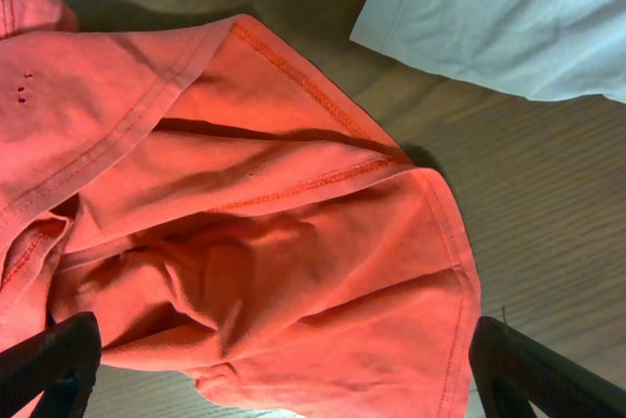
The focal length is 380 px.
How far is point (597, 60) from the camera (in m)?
0.19
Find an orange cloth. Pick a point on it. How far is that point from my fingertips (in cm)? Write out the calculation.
Where the fingertips would meet: at (284, 345), depth ≈ 9.5 cm
Orange cloth: at (166, 187), depth ≈ 20.4 cm
Ahead = object depth − fingertip depth = 20.4 − 9.5 = 10.9 cm
Right of the fingertips ≈ -6.4 cm
Down from the fingertips ≈ -4.5 cm
Straight-line distance = √(ahead² + right² + down²) = √(10.9² + (-6.4)² + (-4.5)²) = 13.4 cm
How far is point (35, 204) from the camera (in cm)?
17.8
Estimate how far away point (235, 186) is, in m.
0.21
